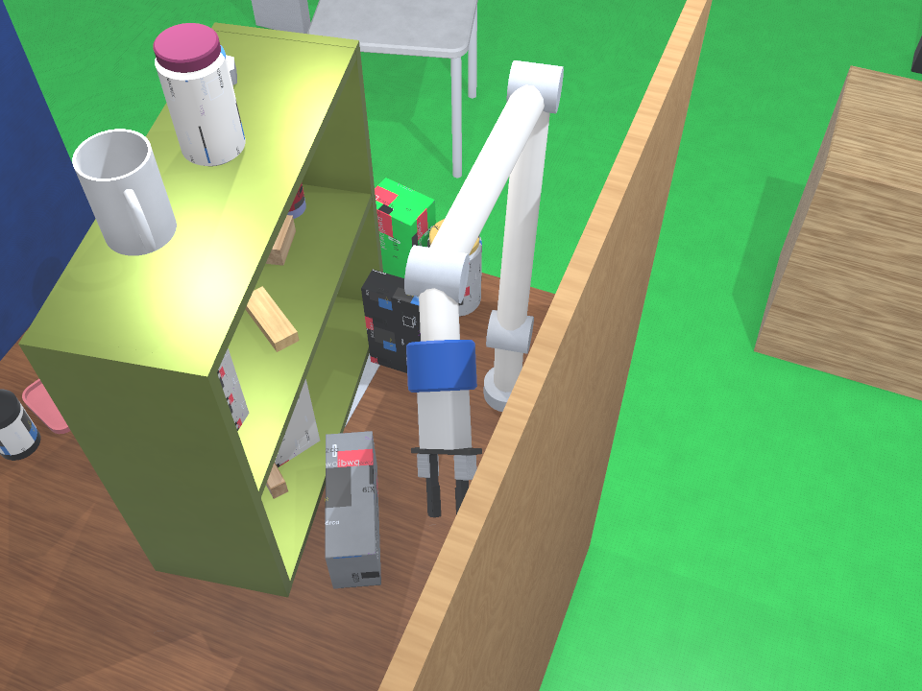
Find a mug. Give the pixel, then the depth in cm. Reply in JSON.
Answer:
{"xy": [125, 194], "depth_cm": 89.4}

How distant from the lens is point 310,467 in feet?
4.486

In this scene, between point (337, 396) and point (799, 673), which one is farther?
point (799, 673)

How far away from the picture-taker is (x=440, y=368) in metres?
0.972

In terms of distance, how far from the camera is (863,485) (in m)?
2.306

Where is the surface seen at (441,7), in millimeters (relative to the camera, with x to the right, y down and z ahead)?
(-55, -940, 2705)

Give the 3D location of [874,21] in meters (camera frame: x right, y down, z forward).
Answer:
(1.454, -1.140, 3.425)

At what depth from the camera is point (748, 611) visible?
2119mm

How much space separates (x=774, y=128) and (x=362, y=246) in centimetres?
206.6

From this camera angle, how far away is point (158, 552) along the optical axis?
4.056 ft

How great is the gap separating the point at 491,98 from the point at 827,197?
1379 millimetres

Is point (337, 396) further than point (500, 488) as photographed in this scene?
Yes

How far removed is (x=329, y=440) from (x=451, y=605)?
2.227ft

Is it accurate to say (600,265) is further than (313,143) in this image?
No

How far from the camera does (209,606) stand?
126.3cm

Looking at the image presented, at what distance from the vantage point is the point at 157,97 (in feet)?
10.479

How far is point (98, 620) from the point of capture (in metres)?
1.252

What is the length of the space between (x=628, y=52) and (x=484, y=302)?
6.752 ft
